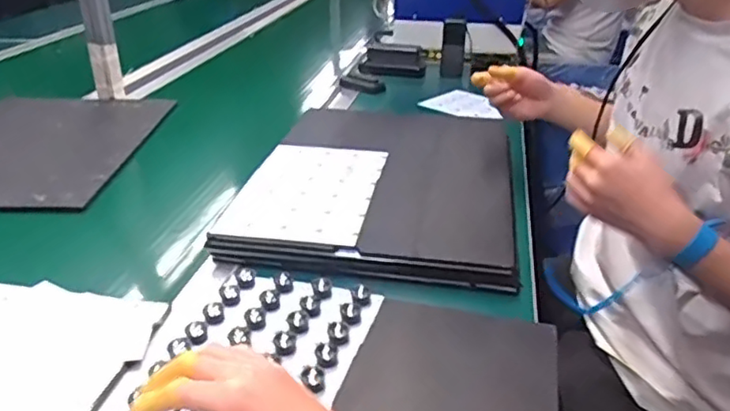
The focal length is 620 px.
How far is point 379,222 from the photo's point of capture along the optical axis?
30.50 inches

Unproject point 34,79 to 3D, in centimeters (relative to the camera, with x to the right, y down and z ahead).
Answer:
(-71.6, -27.3, 135.0)

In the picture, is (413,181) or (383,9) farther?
(383,9)

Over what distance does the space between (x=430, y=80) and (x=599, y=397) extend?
0.915 m

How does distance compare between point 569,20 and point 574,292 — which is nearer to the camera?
point 574,292

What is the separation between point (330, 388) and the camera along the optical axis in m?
0.557

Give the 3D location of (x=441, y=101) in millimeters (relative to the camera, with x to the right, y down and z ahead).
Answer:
(152, -207, 1244)

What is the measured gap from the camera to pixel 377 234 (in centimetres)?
75.1

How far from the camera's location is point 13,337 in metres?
0.616

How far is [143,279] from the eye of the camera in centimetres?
134.5

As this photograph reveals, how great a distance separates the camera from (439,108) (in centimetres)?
123.2

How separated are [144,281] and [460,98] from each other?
0.780 meters

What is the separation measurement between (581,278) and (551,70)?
1617 mm

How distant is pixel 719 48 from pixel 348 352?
487 millimetres

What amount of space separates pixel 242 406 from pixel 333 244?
35.5 centimetres

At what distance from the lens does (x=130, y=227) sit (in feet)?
4.434

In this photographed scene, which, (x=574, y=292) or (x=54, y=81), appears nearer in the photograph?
(x=574, y=292)

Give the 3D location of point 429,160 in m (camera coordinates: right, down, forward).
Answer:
(0.098, -0.069, 0.952)

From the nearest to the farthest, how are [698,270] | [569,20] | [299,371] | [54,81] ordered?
[299,371]
[698,270]
[54,81]
[569,20]

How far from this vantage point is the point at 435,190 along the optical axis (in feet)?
2.942

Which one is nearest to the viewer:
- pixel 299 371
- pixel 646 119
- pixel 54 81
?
pixel 299 371

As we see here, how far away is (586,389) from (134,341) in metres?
0.571

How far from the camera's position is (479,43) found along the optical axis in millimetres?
1537
